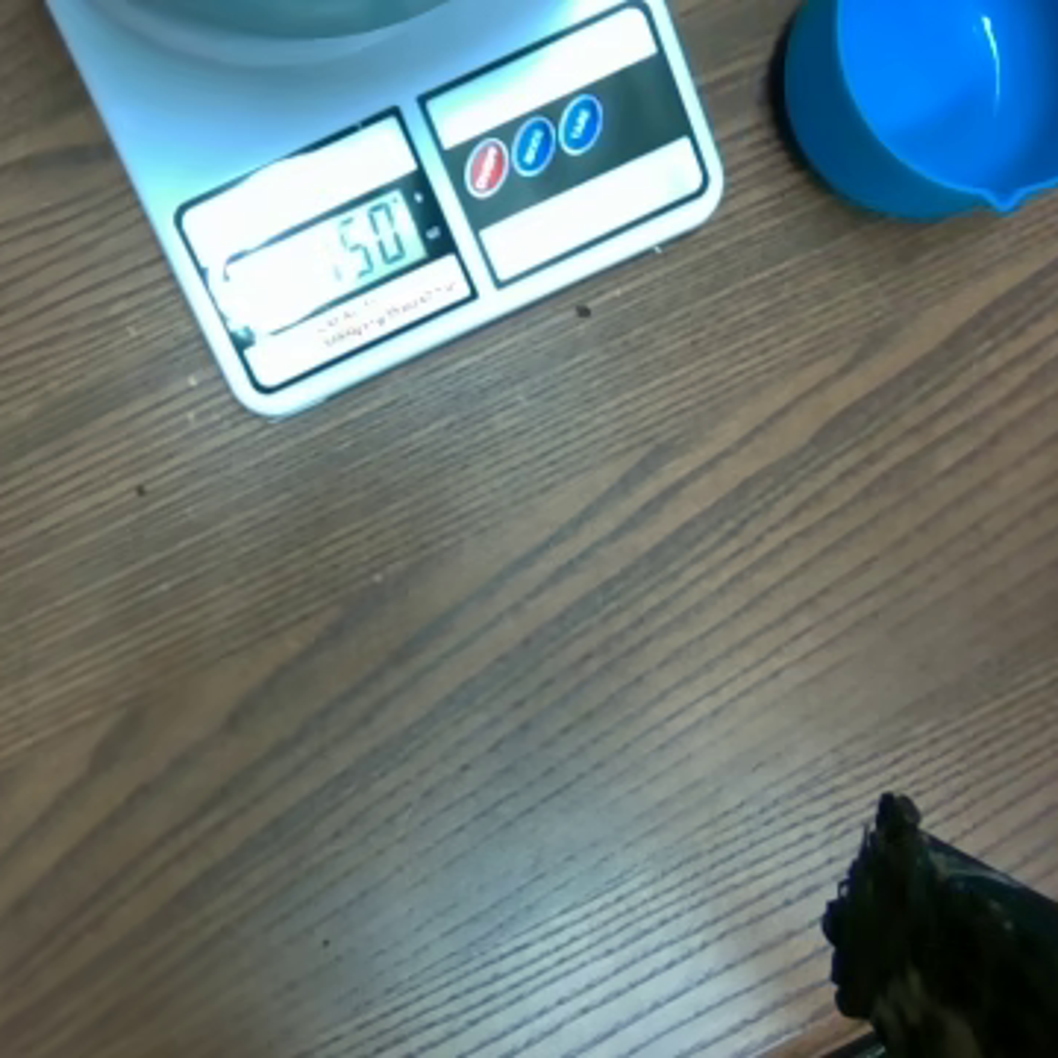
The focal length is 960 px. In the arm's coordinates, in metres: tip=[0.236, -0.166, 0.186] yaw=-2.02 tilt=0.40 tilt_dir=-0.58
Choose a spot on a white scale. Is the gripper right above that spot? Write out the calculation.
White scale: at (392, 177)
Spot straight below the gripper: (372, 604)
Error right in the image ≈ 0.005 m
Error up in the image ≈ 0.121 m
Image right, in the arm's axes = (cos(yaw), sin(yaw)) = (cos(-2.02), sin(-2.02)) = (-0.434, -0.901)
Image up, in the arm's axes = (-sin(yaw), cos(yaw)) = (0.901, -0.434)
Move = error right × image right + error up × image up = 0.005 × (-0.434, -0.901) + 0.121 × (0.901, -0.434) = (0.107, -0.057) m
New position = tip + move = (0.236, -0.166) + (0.107, -0.057) = (0.343, -0.223) m
Length of the move = √(0.107² + (-0.057)²) = 0.121 m
Lined up (within 0.02 m)? 0.121 ≥ 0.02, so no
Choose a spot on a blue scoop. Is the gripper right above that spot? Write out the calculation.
Blue scoop: at (968, 101)
Spot straight below the gripper: (372, 604)
Error right in the image ≈ 0.175 m
Error up in the image ≈ 0.152 m
Image right, in the arm's axes = (cos(yaw), sin(yaw)) = (cos(-2.02), sin(-2.02)) = (-0.434, -0.901)
Image up, in the arm's axes = (-sin(yaw), cos(yaw)) = (0.901, -0.434)
Move = error right × image right + error up × image up = 0.175 × (-0.434, -0.901) + 0.152 × (0.901, -0.434) = (0.061, -0.224) m
New position = tip + move = (0.236, -0.166) + (0.061, -0.224) = (0.297, -0.390) m
Length of the move = √(0.061² + (-0.224)²) = 0.232 m
Lined up (within 0.02 m)? 0.232 ≥ 0.02, so no
